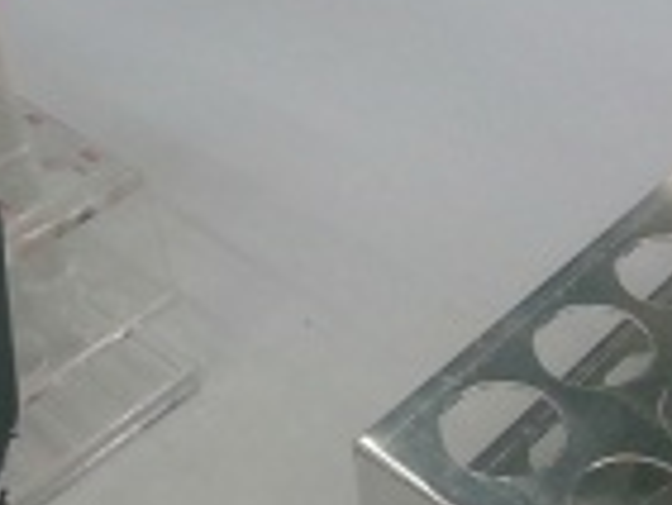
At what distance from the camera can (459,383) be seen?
0.170m

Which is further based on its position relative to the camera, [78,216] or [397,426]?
[78,216]

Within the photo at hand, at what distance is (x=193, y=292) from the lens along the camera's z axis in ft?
0.994

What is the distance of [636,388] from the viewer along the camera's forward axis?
16.6 cm

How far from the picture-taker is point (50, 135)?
0.243 metres

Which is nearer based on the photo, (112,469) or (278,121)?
(112,469)

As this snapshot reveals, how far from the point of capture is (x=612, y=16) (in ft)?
1.309

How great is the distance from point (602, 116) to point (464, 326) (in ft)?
0.353

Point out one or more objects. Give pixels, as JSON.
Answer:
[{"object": "clear rack", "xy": [92, 388]}]

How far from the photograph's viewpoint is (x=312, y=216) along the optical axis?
325 millimetres

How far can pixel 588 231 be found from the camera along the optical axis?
1.012 ft

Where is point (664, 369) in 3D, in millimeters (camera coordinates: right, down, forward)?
(52, 19, 169)

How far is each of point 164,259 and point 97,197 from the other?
0.308 ft

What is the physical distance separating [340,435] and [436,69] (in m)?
0.171

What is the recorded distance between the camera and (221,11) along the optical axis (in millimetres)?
432

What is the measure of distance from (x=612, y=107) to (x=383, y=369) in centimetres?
13.8

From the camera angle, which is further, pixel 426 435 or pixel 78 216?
pixel 78 216

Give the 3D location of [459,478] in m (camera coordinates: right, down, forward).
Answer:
(0.018, 0.034, 0.156)
